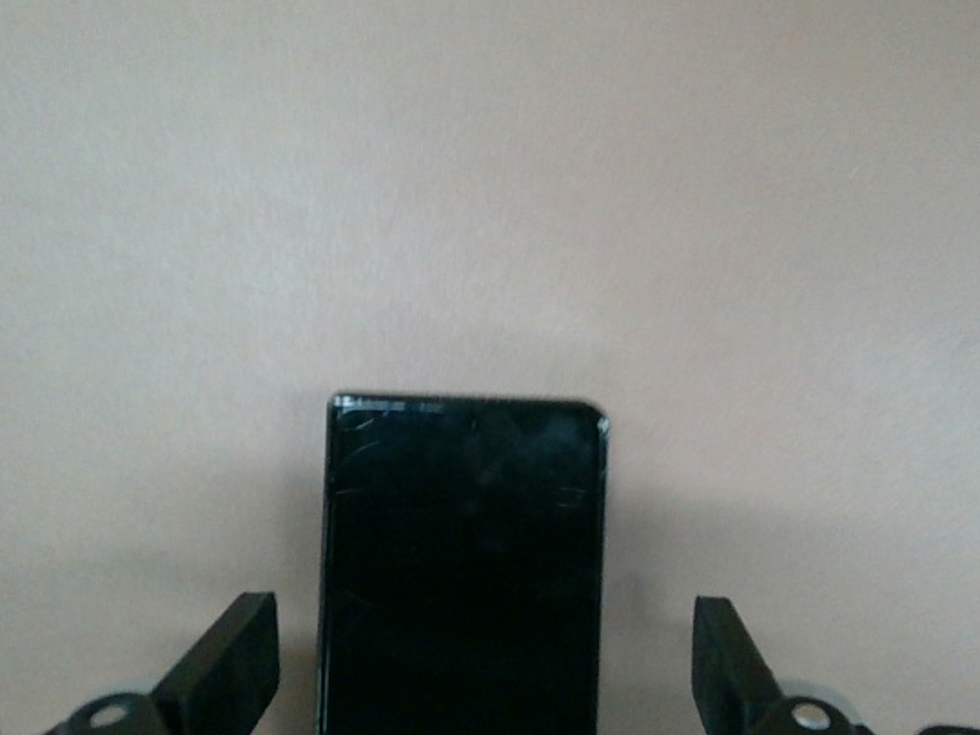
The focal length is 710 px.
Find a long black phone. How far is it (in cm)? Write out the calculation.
Position in the image: (463, 565)
Opposite edges: (323, 582), (599, 592)
Span in pixels = sqrt((599 - 323)**2 + (592 - 582)**2) = 276 px
Real span ~ 6.4 cm
Depth = focal length * real span / span in pixels = 710 * 6.4 / 276 = 16.5 cm
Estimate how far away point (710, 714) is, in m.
0.13
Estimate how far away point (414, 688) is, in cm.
15.8
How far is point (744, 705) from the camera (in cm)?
11.3
